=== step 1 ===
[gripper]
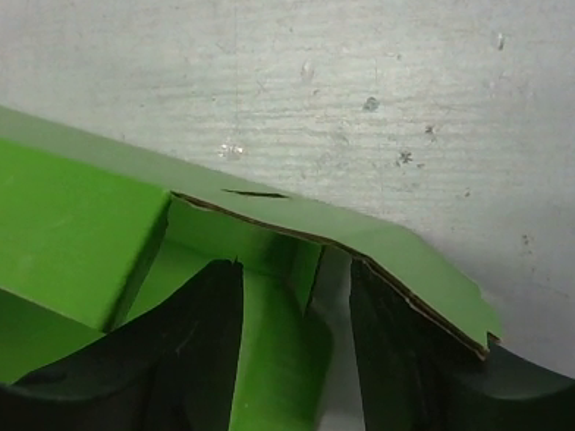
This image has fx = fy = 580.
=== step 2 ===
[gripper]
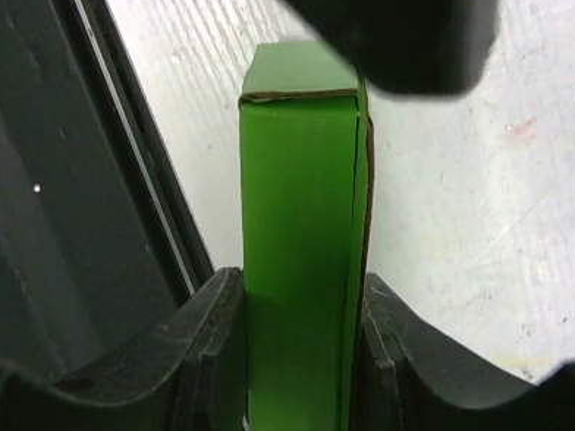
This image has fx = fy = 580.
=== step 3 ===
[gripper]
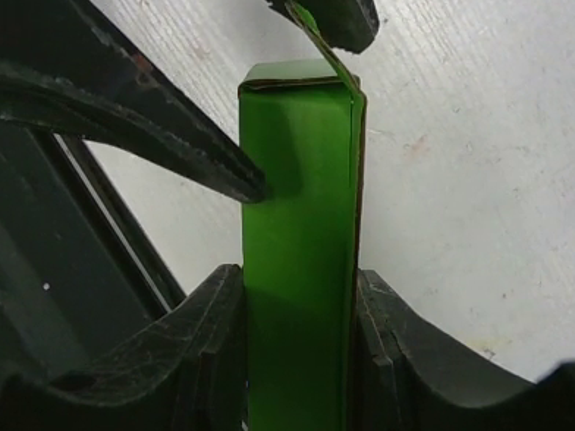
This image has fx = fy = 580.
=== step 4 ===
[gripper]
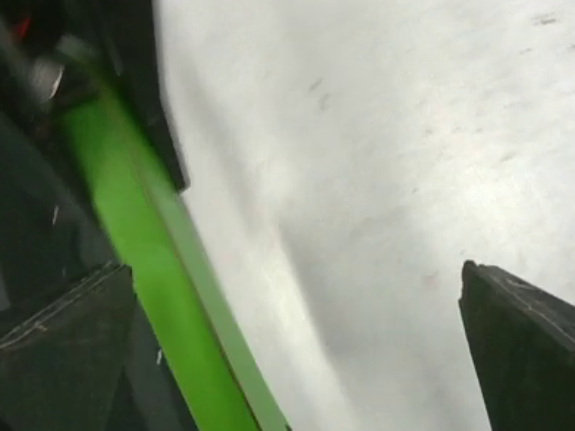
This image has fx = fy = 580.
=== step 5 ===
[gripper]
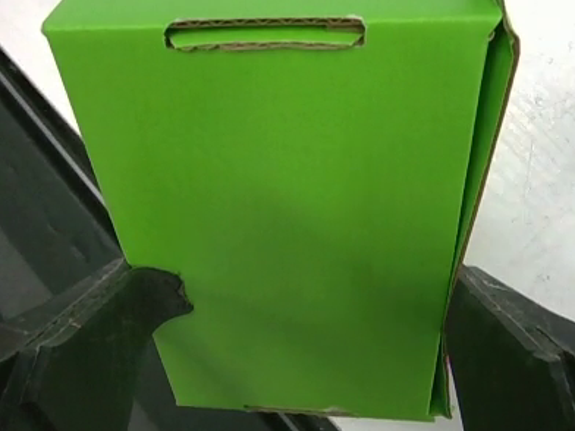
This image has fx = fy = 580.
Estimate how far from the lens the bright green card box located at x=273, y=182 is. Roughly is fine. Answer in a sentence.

The bright green card box located at x=273, y=182 sits about 118 mm away.

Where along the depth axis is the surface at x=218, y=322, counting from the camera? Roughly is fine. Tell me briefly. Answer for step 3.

105 mm from the camera.

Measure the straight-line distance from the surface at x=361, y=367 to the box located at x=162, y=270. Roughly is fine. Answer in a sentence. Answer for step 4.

They're about 208 mm apart.

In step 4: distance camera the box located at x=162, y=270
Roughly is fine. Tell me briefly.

180 mm or so.

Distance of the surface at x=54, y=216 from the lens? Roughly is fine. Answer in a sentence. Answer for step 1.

I'd estimate 98 mm.

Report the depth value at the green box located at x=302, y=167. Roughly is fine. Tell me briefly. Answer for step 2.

114 mm or so.

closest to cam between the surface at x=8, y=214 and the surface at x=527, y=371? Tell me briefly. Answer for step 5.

The surface at x=527, y=371, it seems.

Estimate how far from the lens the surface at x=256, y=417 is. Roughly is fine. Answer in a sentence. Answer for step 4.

The surface at x=256, y=417 sits about 180 mm away.

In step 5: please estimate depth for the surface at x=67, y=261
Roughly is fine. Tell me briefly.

Looks like 255 mm.

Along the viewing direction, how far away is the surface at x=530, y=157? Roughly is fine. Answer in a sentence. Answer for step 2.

I'd say 201 mm.

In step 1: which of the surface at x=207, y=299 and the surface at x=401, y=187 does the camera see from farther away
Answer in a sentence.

That would be the surface at x=401, y=187.

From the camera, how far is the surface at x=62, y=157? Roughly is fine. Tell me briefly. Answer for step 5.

Around 255 mm.

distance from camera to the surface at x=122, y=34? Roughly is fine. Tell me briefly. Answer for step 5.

Looks like 99 mm.

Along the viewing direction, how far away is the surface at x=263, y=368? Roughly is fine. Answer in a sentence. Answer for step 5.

It's about 164 mm away.

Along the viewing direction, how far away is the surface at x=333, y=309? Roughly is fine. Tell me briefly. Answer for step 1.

Approximately 165 mm.

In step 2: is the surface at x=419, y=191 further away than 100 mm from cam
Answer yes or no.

yes

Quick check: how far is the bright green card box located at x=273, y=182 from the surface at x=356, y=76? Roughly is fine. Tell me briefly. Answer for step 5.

Best guess: 29 mm.

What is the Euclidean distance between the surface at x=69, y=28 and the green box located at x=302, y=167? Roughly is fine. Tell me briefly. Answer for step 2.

Roughly 135 mm.

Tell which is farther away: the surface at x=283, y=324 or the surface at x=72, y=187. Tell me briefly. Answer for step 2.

Looks like the surface at x=72, y=187.

